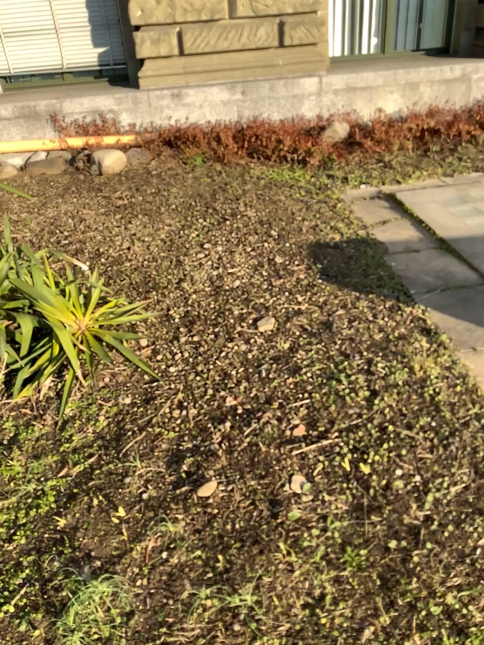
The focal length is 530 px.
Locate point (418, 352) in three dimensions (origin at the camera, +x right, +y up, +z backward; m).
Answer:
(0.73, -0.15, -2.19)

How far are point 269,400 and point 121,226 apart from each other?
208 centimetres

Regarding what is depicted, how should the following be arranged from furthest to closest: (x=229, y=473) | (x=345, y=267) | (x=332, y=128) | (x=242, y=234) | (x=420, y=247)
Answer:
(x=332, y=128) > (x=242, y=234) > (x=420, y=247) > (x=345, y=267) > (x=229, y=473)

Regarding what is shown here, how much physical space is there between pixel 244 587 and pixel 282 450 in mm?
460

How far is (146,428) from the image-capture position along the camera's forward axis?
6.17 ft

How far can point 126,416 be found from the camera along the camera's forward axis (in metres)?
1.95

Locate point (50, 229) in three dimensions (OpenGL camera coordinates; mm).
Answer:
(-1296, 587, -3615)

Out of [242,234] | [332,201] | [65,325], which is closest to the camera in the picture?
[65,325]

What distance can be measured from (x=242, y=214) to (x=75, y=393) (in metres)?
2.03

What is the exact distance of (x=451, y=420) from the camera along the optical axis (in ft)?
6.00

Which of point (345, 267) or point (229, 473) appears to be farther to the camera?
point (345, 267)

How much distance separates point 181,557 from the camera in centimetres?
145

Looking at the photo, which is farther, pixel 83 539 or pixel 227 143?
pixel 227 143

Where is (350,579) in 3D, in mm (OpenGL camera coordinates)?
(281, -677, -1362)

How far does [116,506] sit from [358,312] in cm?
141

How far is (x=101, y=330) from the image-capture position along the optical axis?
7.38 feet

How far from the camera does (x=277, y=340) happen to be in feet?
7.55

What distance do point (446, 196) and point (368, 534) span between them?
292cm

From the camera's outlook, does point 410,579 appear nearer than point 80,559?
Yes

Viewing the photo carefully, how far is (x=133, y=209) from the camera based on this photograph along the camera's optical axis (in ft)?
12.7

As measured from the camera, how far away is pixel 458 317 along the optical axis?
7.92 feet

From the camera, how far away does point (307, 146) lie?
4828 millimetres

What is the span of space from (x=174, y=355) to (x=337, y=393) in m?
0.71
